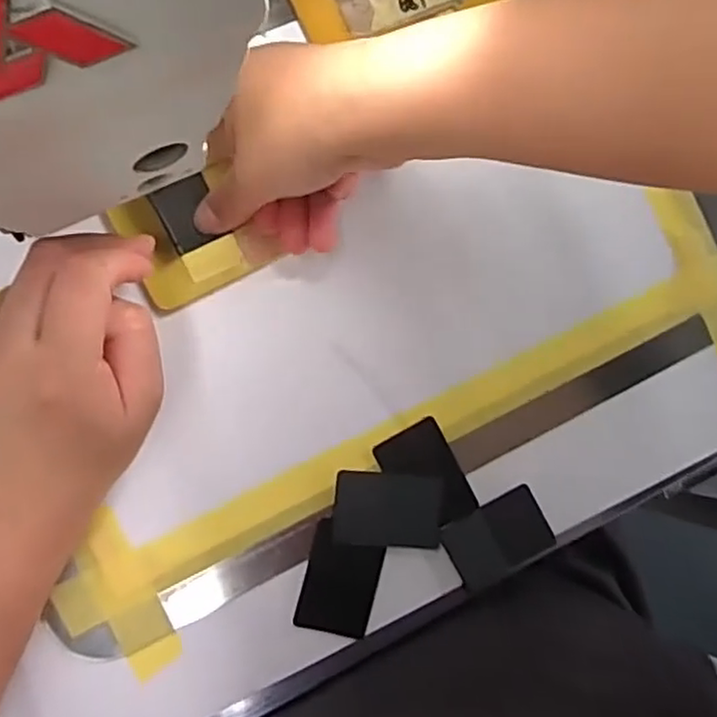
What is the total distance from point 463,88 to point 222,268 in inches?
5.98

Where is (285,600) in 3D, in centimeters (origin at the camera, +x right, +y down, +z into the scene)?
(-3.5, 11.7, 32.7)

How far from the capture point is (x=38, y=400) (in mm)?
230

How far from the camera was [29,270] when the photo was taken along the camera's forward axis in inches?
9.32

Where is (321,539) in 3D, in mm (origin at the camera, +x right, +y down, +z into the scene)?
(-18, 86, 323)

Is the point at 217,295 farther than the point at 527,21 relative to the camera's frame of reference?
Yes

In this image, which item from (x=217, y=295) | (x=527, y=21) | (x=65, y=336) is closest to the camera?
(x=527, y=21)

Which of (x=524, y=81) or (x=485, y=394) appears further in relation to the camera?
(x=485, y=394)

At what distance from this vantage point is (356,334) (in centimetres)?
33.3

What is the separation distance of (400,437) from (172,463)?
4.32 inches

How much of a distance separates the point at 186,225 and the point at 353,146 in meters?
0.12

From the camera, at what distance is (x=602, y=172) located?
20.1cm

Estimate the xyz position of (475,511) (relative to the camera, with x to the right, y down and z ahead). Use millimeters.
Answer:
(58, 76, 336)

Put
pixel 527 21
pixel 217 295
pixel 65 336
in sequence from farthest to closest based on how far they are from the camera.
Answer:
pixel 217 295
pixel 65 336
pixel 527 21

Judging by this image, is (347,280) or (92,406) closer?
(92,406)

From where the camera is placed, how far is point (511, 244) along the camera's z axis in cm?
34.9

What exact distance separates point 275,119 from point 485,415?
0.574ft

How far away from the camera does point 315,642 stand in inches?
12.79

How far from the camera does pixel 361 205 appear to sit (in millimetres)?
335

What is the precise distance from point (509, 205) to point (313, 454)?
0.16 metres

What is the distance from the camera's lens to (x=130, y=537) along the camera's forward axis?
0.31m

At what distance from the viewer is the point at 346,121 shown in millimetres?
229
